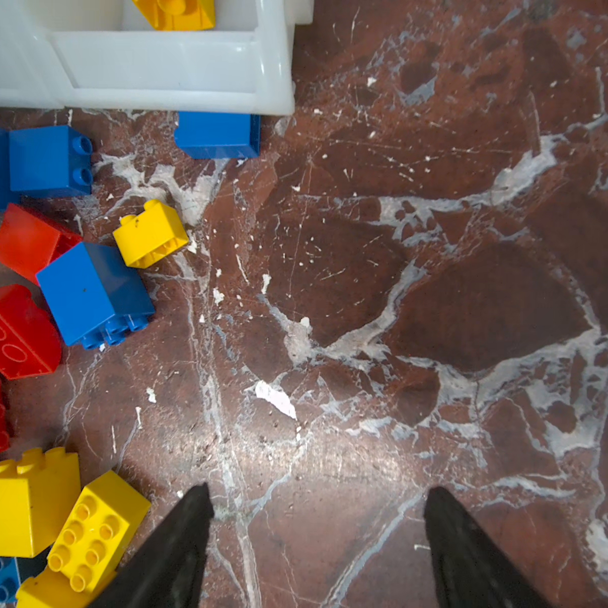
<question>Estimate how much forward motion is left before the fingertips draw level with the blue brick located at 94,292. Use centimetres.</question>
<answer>9.2 cm</answer>
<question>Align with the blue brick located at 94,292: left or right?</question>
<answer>left</answer>
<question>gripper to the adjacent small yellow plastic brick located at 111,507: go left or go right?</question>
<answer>left</answer>
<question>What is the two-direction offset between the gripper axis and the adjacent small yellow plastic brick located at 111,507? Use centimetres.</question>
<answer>left 10.7 cm / down 8.6 cm</answer>
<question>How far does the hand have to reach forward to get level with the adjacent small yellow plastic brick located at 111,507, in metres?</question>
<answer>0.058 m</answer>
